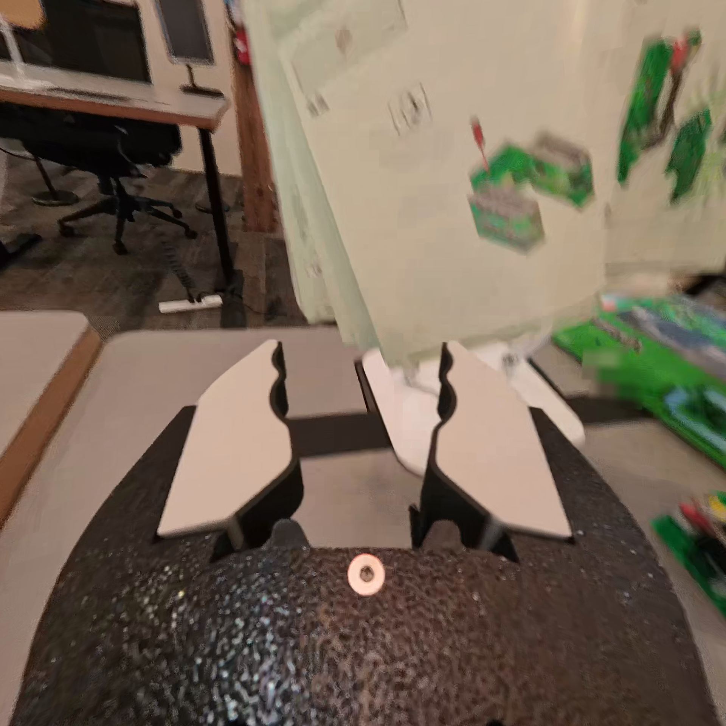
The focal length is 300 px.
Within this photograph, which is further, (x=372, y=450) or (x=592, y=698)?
(x=372, y=450)

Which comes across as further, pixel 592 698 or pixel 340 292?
pixel 340 292

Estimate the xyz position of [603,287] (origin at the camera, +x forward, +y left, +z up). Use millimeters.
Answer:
(152, -120, 38)

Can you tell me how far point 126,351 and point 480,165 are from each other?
0.372m

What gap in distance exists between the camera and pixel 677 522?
0.846 feet

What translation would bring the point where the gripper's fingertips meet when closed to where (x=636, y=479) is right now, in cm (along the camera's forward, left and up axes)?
(16.2, -27.5, -12.6)

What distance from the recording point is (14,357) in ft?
0.875

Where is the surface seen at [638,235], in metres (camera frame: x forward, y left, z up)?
(0.220, -0.199, 0.092)

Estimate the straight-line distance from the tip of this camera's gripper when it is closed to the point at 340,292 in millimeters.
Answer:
56

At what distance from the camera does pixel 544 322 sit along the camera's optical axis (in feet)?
0.516

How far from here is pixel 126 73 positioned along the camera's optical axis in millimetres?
1597

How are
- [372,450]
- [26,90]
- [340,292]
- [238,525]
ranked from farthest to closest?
[26,90] → [372,450] → [340,292] → [238,525]

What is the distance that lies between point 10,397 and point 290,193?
27.4 cm

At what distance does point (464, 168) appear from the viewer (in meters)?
0.144

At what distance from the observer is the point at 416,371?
0.362 meters

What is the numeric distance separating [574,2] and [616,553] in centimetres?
19.9

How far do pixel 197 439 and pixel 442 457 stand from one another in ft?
0.204

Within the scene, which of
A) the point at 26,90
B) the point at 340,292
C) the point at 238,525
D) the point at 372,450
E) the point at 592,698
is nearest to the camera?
the point at 592,698

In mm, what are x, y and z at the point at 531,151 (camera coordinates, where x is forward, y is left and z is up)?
(137, -76, 95)

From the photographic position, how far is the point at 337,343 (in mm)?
391

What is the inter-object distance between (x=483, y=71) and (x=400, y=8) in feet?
0.146

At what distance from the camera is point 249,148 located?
71.71 inches

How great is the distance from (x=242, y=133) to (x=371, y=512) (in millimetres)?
2215

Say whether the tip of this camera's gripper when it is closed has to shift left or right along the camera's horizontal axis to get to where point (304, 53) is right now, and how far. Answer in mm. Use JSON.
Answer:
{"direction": "left", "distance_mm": 28}

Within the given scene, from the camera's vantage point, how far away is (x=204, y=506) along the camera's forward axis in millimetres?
63

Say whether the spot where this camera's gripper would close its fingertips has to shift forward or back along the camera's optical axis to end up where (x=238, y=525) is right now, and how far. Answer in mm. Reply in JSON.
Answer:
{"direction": "back", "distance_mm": 83}

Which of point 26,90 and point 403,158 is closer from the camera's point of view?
point 403,158
